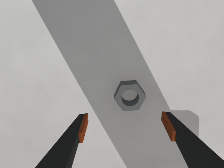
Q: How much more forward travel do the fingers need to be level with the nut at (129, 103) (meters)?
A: 0.129 metres
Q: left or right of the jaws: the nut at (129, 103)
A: right
